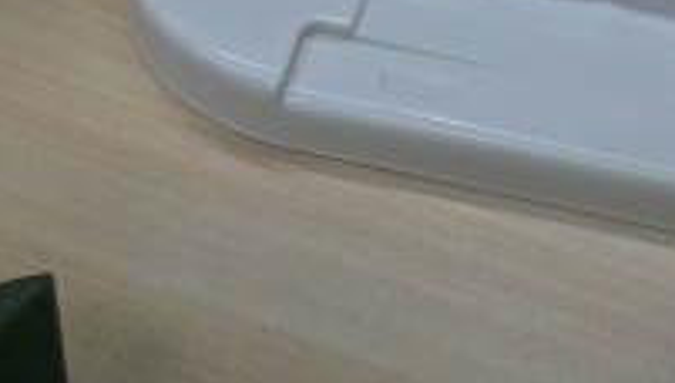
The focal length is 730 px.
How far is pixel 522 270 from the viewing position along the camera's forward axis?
107 millimetres

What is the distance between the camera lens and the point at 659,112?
108 mm

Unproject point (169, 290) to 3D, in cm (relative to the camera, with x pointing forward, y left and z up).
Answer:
(10.6, 2.4, -1.5)

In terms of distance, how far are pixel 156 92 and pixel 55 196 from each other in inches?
0.97

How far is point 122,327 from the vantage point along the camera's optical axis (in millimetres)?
104

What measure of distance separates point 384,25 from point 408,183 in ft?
0.082

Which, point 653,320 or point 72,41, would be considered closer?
point 653,320

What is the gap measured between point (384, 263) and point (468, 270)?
12 mm

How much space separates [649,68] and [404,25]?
39 millimetres

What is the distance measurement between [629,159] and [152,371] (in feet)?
0.242

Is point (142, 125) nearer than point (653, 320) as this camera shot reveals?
No

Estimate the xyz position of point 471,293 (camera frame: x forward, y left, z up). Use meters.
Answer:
(0.105, -0.020, -0.015)

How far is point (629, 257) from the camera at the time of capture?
0.108 meters

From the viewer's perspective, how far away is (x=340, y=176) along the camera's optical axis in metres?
0.116

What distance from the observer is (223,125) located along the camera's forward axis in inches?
4.78

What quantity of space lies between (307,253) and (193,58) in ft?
0.114

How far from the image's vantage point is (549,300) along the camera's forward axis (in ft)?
0.342

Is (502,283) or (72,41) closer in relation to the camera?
(502,283)

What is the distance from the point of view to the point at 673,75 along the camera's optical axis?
11.5 centimetres

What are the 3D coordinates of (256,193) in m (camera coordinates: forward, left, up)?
(0.115, 0.012, 0.000)

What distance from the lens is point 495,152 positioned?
108mm
